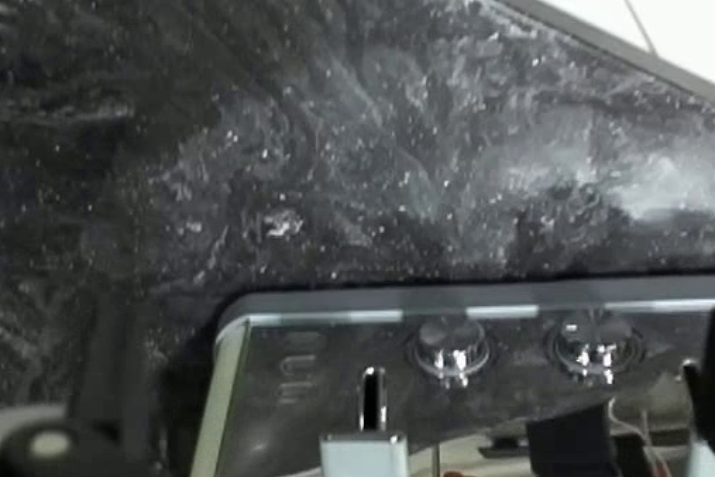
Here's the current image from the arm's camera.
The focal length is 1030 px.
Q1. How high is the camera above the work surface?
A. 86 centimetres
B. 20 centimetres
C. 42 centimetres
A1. C.

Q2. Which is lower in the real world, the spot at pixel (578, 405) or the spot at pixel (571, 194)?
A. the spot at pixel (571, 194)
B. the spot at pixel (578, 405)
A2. A.

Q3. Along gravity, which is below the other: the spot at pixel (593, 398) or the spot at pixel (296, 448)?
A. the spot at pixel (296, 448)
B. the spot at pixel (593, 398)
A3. B.

